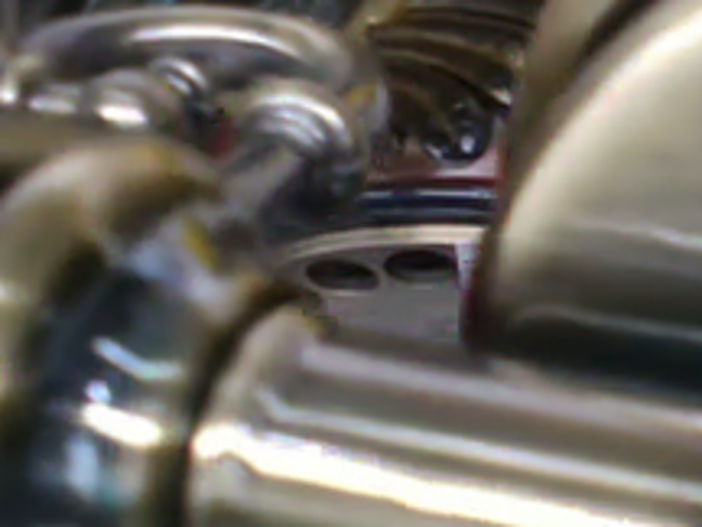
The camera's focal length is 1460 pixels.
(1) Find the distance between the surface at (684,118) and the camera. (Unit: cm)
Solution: 6.1 centimetres
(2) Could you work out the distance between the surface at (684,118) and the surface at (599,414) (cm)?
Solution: 1.3 centimetres
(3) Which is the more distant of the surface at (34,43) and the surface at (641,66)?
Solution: The surface at (34,43)
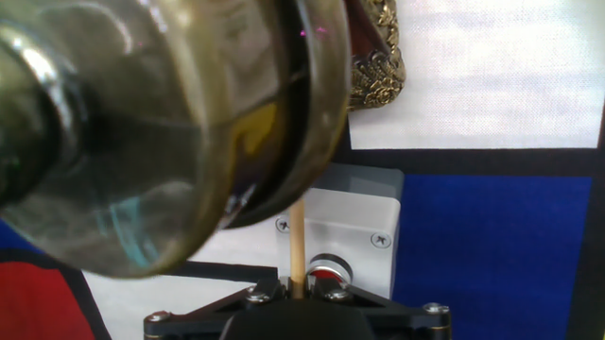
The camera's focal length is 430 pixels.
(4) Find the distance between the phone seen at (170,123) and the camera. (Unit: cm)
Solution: 4.0 centimetres
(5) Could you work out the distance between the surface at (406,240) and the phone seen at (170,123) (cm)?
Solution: 32.2 centimetres
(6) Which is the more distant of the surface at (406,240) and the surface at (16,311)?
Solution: The surface at (16,311)
